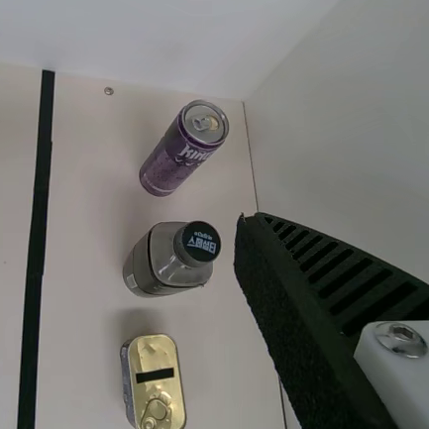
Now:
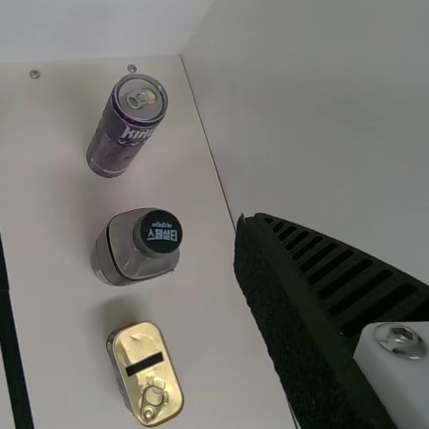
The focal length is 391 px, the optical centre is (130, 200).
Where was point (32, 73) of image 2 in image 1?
[106, 90]
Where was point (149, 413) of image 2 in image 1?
[149, 425]
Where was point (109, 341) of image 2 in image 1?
[125, 346]
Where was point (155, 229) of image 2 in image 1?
[196, 237]
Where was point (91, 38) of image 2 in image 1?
[166, 70]
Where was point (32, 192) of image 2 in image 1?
[83, 193]
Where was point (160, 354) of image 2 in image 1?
[171, 369]
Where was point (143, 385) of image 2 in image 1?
[149, 396]
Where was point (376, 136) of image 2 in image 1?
[424, 196]
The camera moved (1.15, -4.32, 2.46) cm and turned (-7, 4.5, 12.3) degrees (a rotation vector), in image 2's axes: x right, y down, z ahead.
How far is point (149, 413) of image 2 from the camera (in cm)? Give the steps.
In image 1: (149, 425)
Lens distortion: small
Without the rotation = (149, 425) rotated by (7, -4.5, -12.3) degrees = (158, 359)
Disparity in y = 359 − 413 = -54 px
Pixels from centre = 359 − 200 = 159 px
Depth = (focal length × move down − pixels from centre × move ahead) / disparity = (391 × (-4.32) − 159 × 2.46) / (-54) = (-1689.12 − 391.14) / (-54) = -2080.26 / (-54) = 38.5 cm
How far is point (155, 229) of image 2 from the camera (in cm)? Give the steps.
In image 1: (196, 237)
Lens distortion: small
Without the rotation = (196, 237) rotated by (7, -4.5, -12.3) degrees = (166, 178)
Disparity in y = 178 − 229 = -51 px
Pixels from centre = 178 − 200 = -22 px
Depth = (focal length × move down − pixels from centre × move ahead) / disparity = (391 × (-4.32) − (-22) × 2.46) / (-51) = (-1689.12 − (-54.12)) / (-51) = -1635 / (-51) = 32.1 cm
